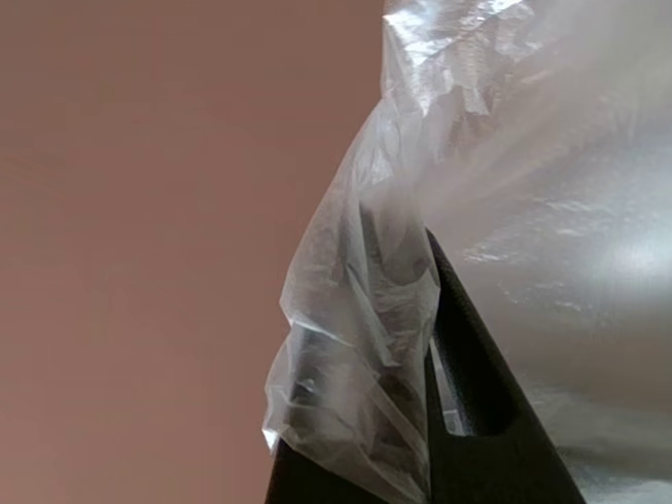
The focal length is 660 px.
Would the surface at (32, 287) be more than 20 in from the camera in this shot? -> Yes.
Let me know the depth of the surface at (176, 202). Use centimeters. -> 82.3 cm.
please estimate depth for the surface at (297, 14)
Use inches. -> 33.2 in.
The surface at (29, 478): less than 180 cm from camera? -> Yes.
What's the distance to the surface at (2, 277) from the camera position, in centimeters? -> 78.7 cm.
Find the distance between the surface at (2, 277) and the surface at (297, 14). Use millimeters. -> 485 mm.
